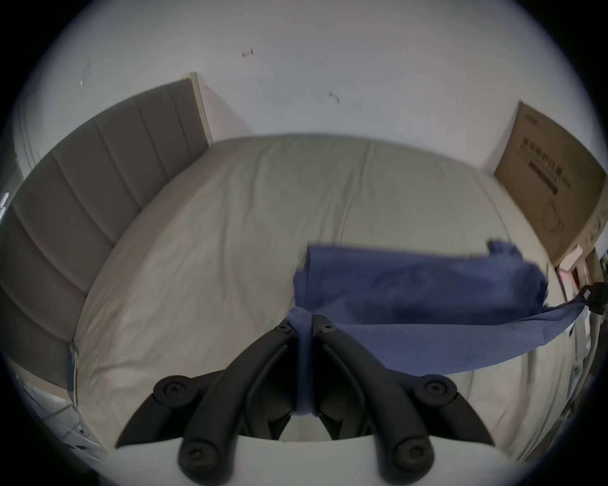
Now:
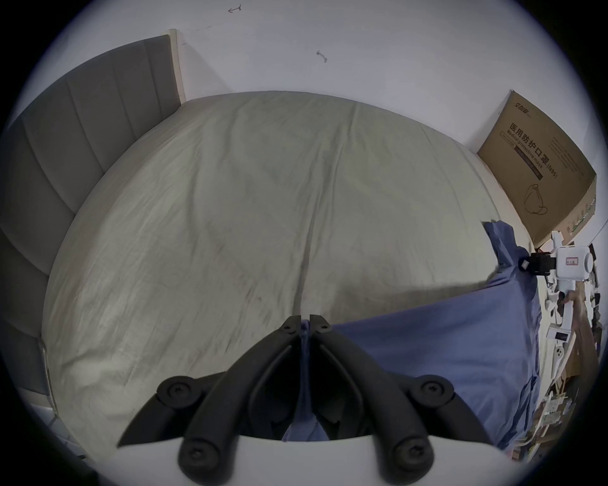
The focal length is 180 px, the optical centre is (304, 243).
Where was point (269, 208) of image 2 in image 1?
[285, 262]
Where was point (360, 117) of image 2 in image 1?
[373, 159]
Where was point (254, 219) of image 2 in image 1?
[273, 271]
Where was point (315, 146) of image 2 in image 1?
[328, 198]
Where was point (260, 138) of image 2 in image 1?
[280, 191]
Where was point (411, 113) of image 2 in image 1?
[424, 144]
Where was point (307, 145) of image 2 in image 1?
[320, 197]
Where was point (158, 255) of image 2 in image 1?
[195, 295]
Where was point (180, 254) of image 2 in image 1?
[213, 297]
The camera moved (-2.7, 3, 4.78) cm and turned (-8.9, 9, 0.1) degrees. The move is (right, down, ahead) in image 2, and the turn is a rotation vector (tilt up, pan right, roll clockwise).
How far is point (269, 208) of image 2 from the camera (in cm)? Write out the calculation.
Match in image 1: (285, 262)
Lens distortion: small
Corrected for the turn = (285, 262) rotated by (8.9, -9, -0.1) degrees = (256, 234)
Disparity in y = 234 - 208 = 26 px
Pixels from centre = 234 - 243 = -9 px
Depth = (focal length * move down - pixels from centre * move ahead) / disparity = (180 * 3 - (-9) * 4.78) / 26 = (540 - (-43.02)) / 26 = 583.02 / 26 = 22.4 cm
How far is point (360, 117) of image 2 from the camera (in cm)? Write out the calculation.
Match in image 1: (373, 159)
Lens distortion: too large to triangulate
Depth by eye ≈ 42.9 cm
